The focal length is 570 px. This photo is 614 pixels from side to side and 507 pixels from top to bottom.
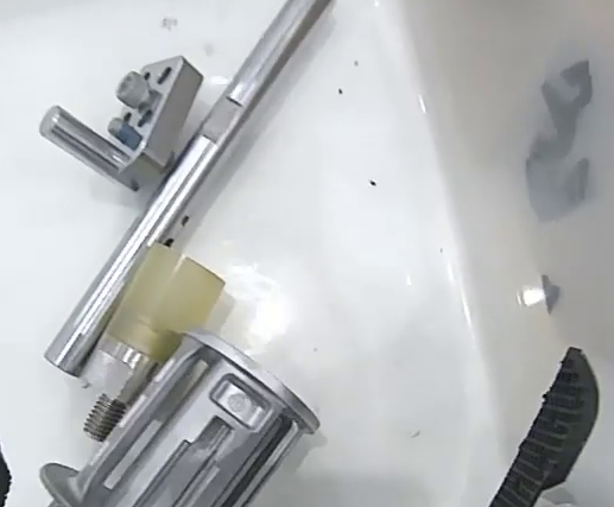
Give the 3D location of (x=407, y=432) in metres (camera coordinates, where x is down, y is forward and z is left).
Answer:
(0.055, 0.172, -0.029)

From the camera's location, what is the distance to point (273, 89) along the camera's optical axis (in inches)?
8.02

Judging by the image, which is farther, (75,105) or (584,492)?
(75,105)

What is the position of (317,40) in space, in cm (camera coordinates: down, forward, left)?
(-7.0, 20.8, -0.2)

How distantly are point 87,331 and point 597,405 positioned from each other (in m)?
0.14

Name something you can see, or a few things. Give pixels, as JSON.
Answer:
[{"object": "clear bin", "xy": [588, 8]}]

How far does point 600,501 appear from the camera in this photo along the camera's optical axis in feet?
0.27

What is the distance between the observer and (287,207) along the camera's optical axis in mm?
193

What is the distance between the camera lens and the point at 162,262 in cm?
17.0

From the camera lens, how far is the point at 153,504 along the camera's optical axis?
0.417ft

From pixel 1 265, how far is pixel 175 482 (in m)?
0.11

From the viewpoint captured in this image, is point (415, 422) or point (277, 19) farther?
point (277, 19)

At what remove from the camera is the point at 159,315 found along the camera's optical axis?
165 mm

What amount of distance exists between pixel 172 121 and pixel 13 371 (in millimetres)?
96

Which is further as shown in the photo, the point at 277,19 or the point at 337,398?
the point at 277,19

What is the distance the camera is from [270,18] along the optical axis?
21.0 cm

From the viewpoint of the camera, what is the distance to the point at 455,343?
0.18 m

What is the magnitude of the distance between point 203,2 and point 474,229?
0.12m
